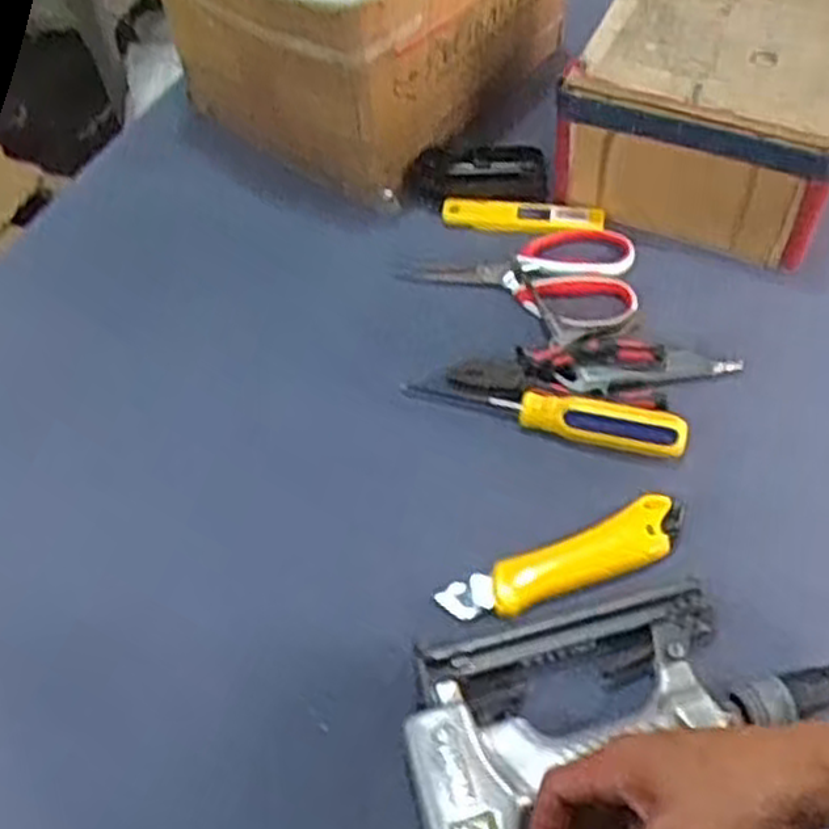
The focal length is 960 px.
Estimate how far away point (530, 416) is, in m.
0.66
